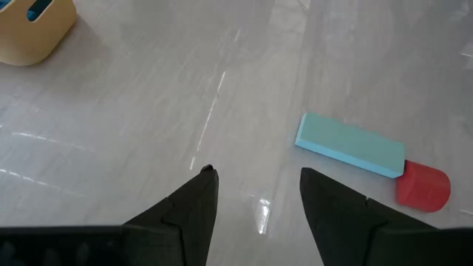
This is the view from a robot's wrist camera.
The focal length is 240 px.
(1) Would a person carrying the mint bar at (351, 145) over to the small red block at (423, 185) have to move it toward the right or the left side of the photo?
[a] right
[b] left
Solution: [a] right
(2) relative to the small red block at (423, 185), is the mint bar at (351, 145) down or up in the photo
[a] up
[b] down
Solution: [a] up
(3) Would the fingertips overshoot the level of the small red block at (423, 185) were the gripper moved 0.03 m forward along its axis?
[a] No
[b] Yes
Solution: [a] No
